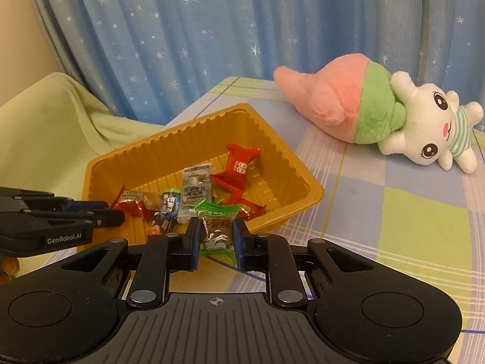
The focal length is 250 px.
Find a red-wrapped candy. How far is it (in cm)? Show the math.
Pixel: (232, 179)
Edge pixels: (225, 188), (242, 148)
Apparent size = √((242 - 225)² + (188 - 148)²) = 43 px
Physical size ≈ 5.9 cm
Distance = focal length × physical size / apparent size = 250 × 5.9 / 43 = 34.3 cm
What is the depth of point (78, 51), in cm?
95.5
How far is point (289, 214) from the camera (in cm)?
22.4
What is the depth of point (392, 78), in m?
0.276
